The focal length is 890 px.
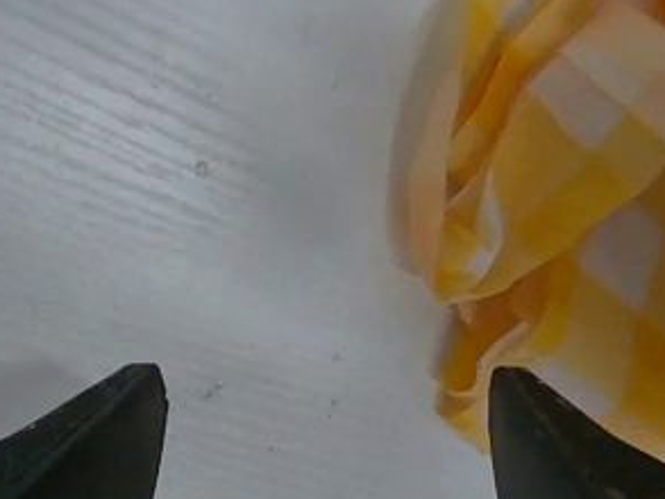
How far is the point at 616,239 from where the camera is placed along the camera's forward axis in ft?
0.712

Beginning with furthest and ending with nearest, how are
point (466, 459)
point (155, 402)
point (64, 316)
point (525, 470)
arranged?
point (466, 459)
point (64, 316)
point (155, 402)
point (525, 470)

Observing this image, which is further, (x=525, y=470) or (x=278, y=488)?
(x=278, y=488)

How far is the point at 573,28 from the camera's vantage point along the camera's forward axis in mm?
210

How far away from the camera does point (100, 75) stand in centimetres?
16.8

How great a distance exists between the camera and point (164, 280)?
176mm

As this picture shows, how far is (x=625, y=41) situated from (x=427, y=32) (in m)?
0.045

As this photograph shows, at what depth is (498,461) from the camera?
13.9 cm

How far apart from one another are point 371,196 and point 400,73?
0.093 feet

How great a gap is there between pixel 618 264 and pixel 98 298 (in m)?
0.125

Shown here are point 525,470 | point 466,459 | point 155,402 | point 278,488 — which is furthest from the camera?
point 466,459

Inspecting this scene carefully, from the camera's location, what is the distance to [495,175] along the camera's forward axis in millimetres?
199

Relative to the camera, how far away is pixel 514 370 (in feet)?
0.452

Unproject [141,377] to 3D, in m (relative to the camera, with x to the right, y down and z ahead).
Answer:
(-0.029, 0.020, 0.138)

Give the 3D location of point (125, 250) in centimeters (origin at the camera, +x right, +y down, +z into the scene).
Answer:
(-3.9, 0.0, 17.2)

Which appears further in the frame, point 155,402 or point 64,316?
point 64,316

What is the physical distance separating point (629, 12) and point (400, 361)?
97mm

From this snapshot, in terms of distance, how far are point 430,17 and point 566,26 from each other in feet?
0.110

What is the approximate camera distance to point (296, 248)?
0.624ft

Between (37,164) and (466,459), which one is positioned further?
(466,459)

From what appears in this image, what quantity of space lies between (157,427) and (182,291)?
38mm

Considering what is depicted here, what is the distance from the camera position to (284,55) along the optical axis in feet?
0.612

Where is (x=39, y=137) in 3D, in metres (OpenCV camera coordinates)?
(-0.053, -0.020, 0.164)
